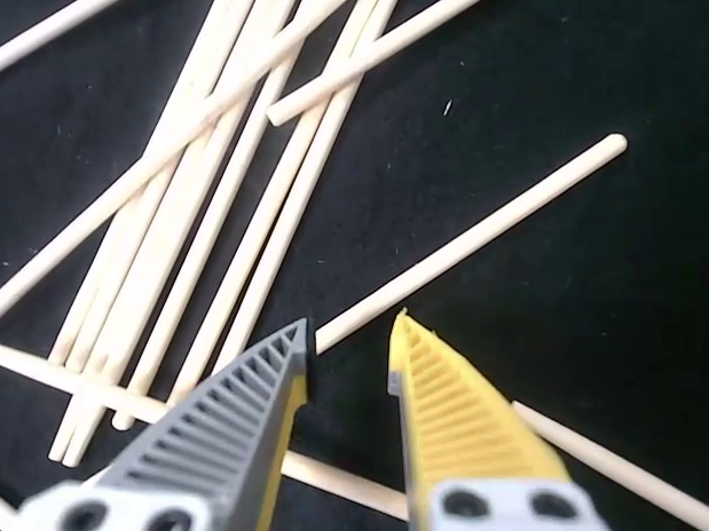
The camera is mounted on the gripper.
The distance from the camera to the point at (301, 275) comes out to 15.0 cm.
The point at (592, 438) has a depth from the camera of 13.4 cm.
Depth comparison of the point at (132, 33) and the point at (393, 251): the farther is the point at (132, 33).
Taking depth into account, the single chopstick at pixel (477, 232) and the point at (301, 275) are 5.1 cm apart.
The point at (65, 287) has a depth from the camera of 16.1 cm.
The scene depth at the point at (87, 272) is 16.0 cm.
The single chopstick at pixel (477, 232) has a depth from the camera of 14.5 cm.
